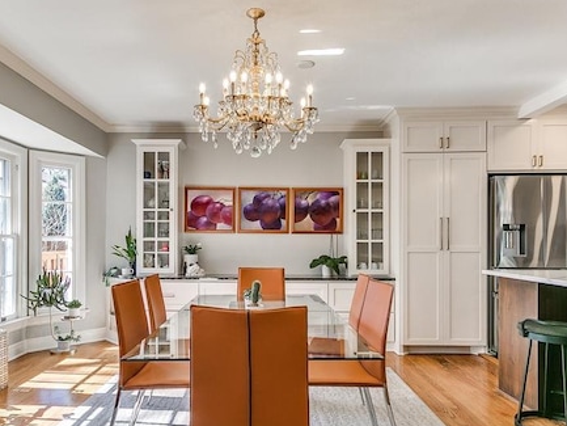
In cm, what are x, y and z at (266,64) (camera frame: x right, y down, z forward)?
(-12, -102, 315)

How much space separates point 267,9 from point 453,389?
307cm

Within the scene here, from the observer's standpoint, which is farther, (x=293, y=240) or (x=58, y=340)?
(x=293, y=240)

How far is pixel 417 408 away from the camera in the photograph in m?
3.04

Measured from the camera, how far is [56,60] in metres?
3.29

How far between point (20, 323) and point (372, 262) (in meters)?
3.77

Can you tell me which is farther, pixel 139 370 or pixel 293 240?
pixel 293 240

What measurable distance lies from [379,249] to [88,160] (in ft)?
11.3

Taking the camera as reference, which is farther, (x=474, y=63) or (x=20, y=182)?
(x=20, y=182)

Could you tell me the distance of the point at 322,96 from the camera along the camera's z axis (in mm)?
4211

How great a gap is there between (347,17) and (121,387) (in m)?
2.46

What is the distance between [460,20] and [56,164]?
13.3 feet

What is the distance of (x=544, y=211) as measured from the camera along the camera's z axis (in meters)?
4.45

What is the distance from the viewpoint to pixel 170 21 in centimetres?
274

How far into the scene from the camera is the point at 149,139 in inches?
195

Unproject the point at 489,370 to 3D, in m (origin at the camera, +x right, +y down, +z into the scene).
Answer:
(1.88, 1.45, 4.01)

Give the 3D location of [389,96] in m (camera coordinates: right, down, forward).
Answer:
(0.98, -1.07, 4.25)

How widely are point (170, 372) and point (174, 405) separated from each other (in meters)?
0.84

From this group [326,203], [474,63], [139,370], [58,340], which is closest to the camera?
[139,370]

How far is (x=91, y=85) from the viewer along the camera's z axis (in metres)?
3.84

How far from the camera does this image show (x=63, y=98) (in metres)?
4.01

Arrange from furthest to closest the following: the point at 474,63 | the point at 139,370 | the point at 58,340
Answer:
the point at 58,340
the point at 474,63
the point at 139,370

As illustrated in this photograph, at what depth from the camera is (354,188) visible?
495 cm
